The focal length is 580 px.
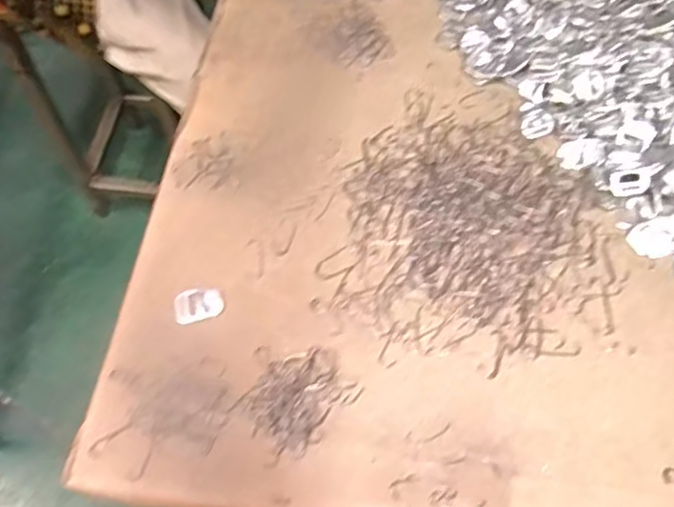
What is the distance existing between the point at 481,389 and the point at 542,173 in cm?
22.4

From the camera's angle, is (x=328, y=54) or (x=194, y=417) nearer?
(x=194, y=417)

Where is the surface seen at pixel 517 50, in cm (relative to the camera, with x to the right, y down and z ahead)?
(19.1, -21.5, 61.1)

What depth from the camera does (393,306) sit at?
1.634 feet

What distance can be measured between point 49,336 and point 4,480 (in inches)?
11.86

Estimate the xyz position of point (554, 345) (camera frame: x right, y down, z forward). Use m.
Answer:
(0.182, 0.077, 0.482)

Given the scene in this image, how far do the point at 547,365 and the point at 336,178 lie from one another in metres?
0.253

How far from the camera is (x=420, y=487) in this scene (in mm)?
430

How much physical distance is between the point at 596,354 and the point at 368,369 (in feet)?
0.621

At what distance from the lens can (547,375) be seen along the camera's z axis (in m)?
0.472

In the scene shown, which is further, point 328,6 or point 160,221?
point 328,6

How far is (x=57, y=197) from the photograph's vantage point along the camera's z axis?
56.80 inches

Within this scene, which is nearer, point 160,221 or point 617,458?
point 617,458

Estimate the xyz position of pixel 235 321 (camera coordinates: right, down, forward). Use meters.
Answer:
(-0.086, 0.058, 0.491)

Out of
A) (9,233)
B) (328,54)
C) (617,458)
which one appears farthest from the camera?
(9,233)

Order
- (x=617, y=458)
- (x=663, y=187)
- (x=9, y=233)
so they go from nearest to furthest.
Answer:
(x=617, y=458), (x=663, y=187), (x=9, y=233)

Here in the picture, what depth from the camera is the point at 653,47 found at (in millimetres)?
567

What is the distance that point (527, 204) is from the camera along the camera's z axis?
54.3cm

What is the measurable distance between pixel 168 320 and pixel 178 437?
9.9 centimetres

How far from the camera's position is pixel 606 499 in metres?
0.427

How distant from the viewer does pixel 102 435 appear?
0.448 meters

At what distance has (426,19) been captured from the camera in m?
0.657

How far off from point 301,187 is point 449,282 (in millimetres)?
167
